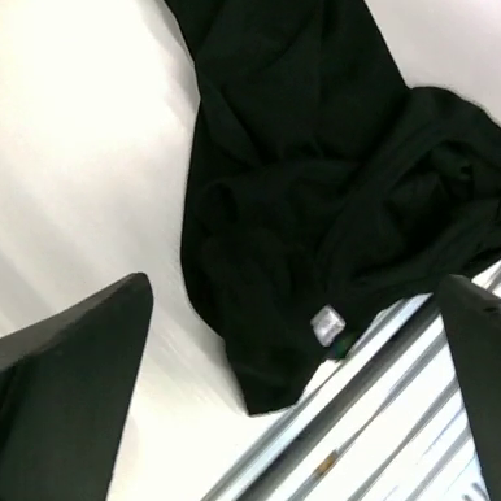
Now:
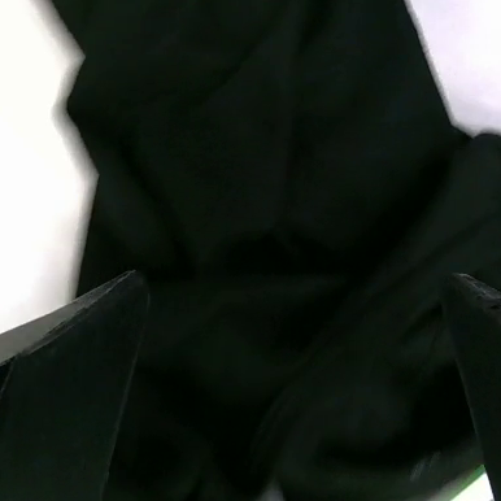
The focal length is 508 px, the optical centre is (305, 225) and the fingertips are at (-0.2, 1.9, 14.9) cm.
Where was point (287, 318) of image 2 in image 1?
[328, 185]
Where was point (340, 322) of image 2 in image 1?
[359, 183]
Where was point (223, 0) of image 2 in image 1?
[278, 13]
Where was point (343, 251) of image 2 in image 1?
[352, 150]
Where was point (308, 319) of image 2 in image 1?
[340, 185]
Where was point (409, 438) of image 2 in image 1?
[406, 254]
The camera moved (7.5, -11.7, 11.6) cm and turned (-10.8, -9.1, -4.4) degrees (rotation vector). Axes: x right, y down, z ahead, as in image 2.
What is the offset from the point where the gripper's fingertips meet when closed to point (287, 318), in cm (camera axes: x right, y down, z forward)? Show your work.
Match in image 1: (328, 185)
Lens distortion: small
With the camera's turn undone = (328, 185) rotated by (10.8, 9.1, 4.4) degrees = (420, 89)
Shift in y = 89 - 318 = -229 px
Pixels from centre = 89 - 225 = -136 px
Depth = (focal length * move down - pixels from centre * move ahead) / shift = (508 * (-11.7) - (-136) * 11.6) / (-229) = (-5943.6 - (-1577.6)) / (-229) = -4366 / (-229) = 19.1 cm
Right of the camera = (x - centre x) * depth / focal length = (287 - 305) * 19.1 / 508 = -0.7 cm
Down from the camera = (y - centre y) * depth / focal length = (318 - 225) * 19.1 / 508 = 3.5 cm
Offset = (right, down, depth) - fingertips = (-0.7, 3.5, 19.1) - (-0.2, 1.9, 14.9) = (-0.5, 1.6, 4.2) cm
If I closed now, would that point be between the fingertips? no
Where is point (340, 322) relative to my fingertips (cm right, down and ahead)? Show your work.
Match in image 1: (359, 183)
Lens distortion: small
With the camera's turn undone = (359, 183) rotated by (10.8, 9.1, 4.4) degrees = (453, 89)
Shift in y = 89 - 322 = -233 px
Pixels from centre = 89 - 225 = -136 px
Depth = (focal length * move down - pixels from centre * move ahead) / shift = (508 * (-11.7) - (-136) * 11.6) / (-233) = (-5943.6 - (-1577.6)) / (-233) = -4366 / (-233) = 18.7 cm
Right of the camera = (x - centre x) * depth / focal length = (340 - 305) * 18.7 / 508 = 1.3 cm
Down from the camera = (y - centre y) * depth / focal length = (322 - 225) * 18.7 / 508 = 3.6 cm
Offset = (right, down, depth) - fingertips = (1.3, 3.6, 18.7) - (-0.2, 1.9, 14.9) = (1.5, 1.7, 3.8) cm
If I closed now, would that point be between the fingertips? no
